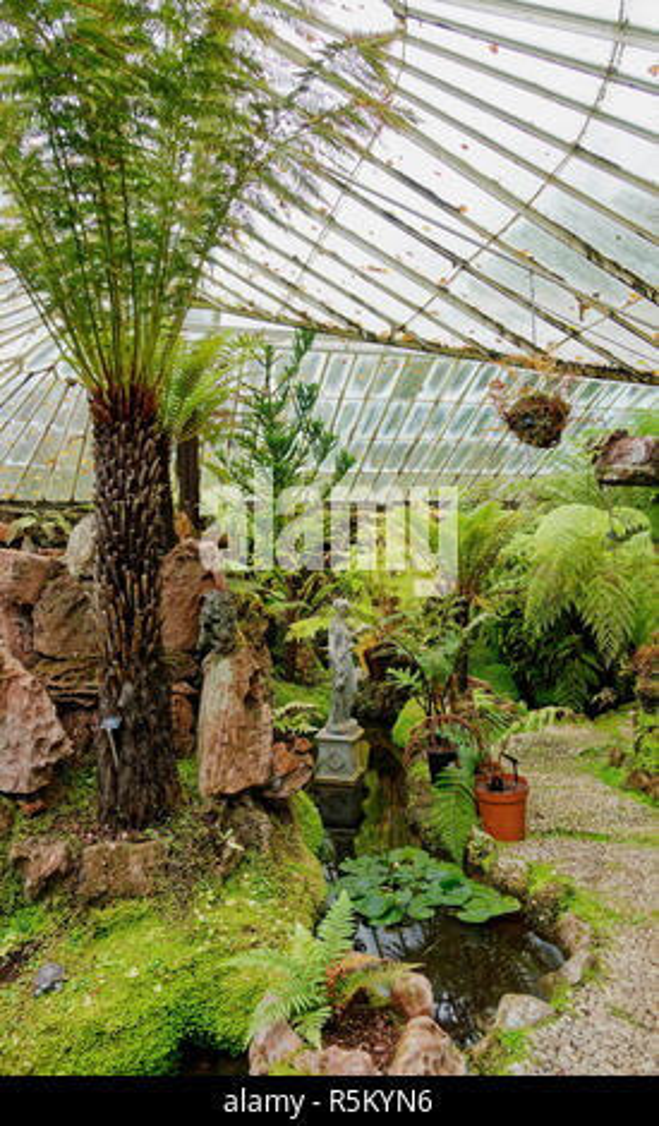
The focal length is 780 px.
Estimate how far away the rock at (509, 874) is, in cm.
384.3
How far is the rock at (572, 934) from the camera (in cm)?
325.2
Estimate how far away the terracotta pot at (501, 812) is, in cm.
419.5
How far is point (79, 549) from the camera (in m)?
4.11
